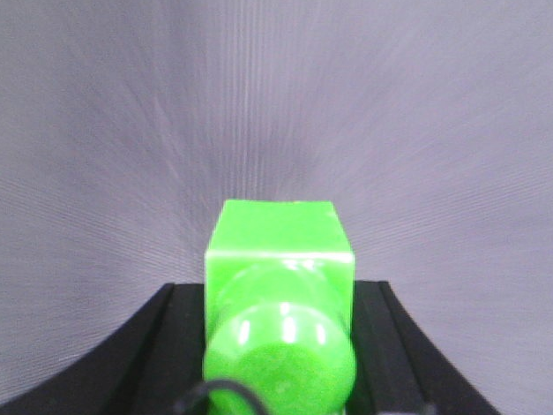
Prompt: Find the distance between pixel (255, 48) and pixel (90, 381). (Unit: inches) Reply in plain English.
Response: It's about 5.9in.

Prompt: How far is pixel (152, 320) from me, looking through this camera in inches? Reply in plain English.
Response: Roughly 3.5in.

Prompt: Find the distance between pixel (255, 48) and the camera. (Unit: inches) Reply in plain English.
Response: 7.2in from the camera.

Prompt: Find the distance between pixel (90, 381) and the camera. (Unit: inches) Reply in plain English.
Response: Close to 2.7in.

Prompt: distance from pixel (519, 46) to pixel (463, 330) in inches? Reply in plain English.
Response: Estimated: 4.9in.

